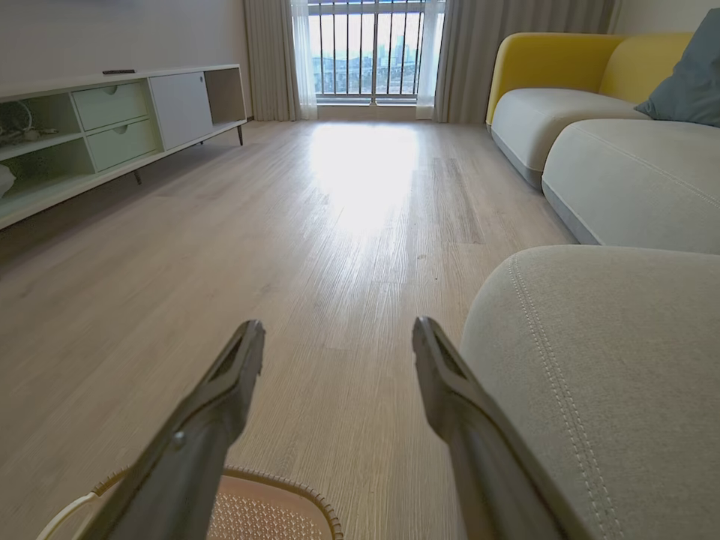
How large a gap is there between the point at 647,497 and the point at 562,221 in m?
1.377

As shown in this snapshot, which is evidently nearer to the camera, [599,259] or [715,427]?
[715,427]

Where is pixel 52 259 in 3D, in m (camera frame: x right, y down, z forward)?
(-1.011, -0.033, 1.148)

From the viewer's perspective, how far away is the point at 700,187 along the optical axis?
0.762m

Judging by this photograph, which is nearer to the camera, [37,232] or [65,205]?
[37,232]

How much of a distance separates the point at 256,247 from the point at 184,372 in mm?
557

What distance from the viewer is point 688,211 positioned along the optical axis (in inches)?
29.88

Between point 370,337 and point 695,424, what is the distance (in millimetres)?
637

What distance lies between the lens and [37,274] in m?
1.073

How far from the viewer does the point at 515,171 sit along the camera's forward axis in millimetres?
2004

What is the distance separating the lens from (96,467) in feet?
1.879

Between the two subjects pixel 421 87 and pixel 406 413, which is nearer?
pixel 406 413

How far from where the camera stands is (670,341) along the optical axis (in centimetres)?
32.5

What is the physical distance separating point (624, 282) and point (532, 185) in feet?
4.768

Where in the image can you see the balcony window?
[369,48]

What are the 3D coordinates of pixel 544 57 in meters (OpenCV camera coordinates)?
(1.160, -1.337, 2.401)

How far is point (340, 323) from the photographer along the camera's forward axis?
0.900 meters

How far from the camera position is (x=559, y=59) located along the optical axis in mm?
2381
